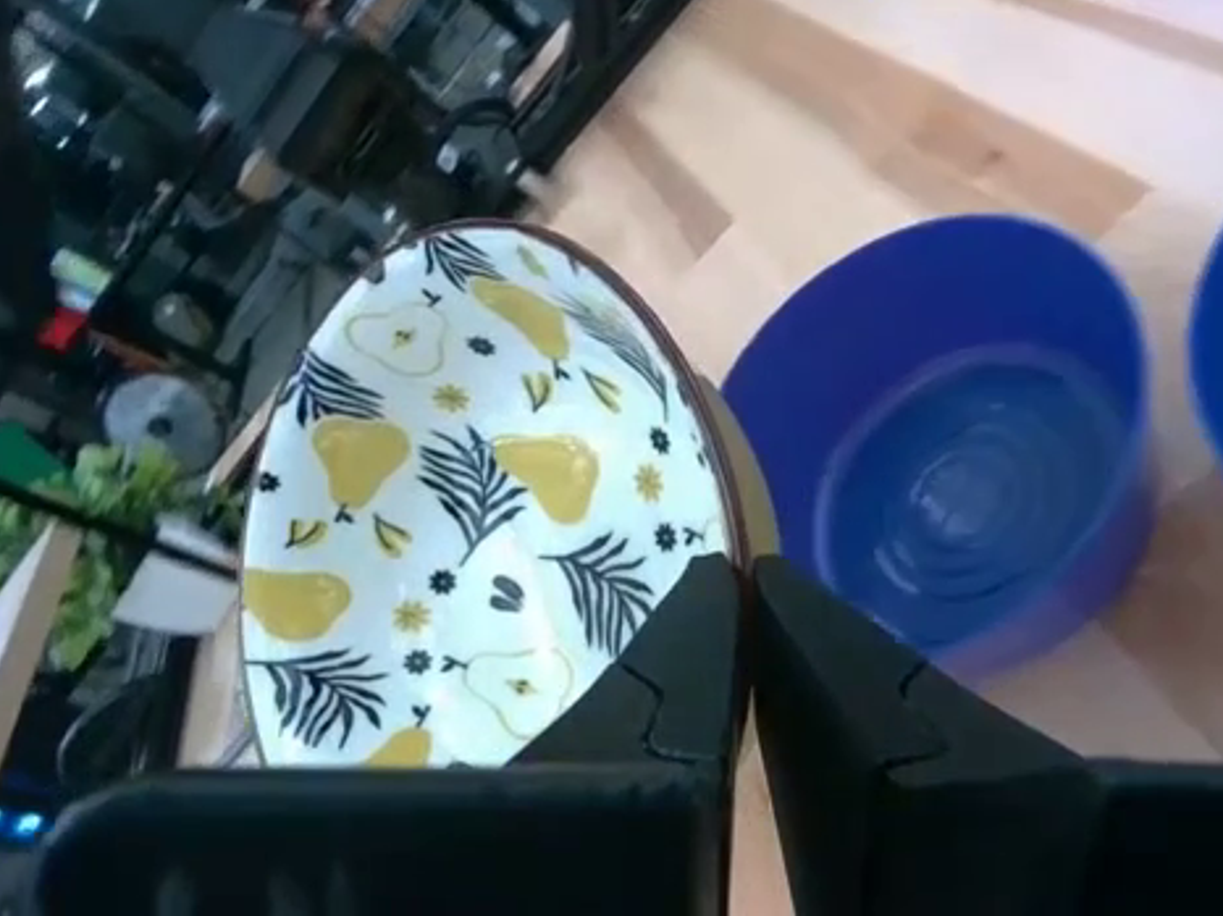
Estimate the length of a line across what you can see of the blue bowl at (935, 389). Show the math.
Real size ~ 11.3 cm
Edge pixels: (886, 236), (1038, 650)
Size in the image = sqrt((1038 - 886)**2 + (650 - 236)**2) = 441 px
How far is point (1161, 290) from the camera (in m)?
0.223
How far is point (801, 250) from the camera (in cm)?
33.8
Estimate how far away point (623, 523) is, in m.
0.167
